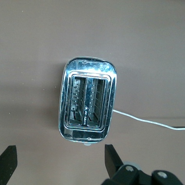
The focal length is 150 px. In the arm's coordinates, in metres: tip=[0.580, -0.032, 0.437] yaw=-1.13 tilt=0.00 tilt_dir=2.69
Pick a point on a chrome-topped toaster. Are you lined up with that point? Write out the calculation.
Chrome-topped toaster: at (87, 102)
Going straight down, the gripper lands at: (66, 103)
Offset right in the picture: about 0.059 m
Offset up in the picture: about 0.000 m
Picture right, in the arm's axes = (cos(yaw), sin(yaw)) = (cos(-1.13), sin(-1.13)) = (0.427, -0.904)
Picture up, in the arm's axes = (-sin(yaw), cos(yaw)) = (0.904, 0.427)
Move = offset right * picture right + offset up * picture up = 0.059 * (0.427, -0.904) + 0.000 * (0.904, 0.427) = (0.025, -0.053) m
New position = tip + move = (0.580, -0.032) + (0.025, -0.053) = (0.605, -0.085) m
Length of the move = sqrt(0.025^2 + (-0.053)^2) = 0.059 m
Lined up (within 0.02 m)? 0.059 >= 0.02, so no
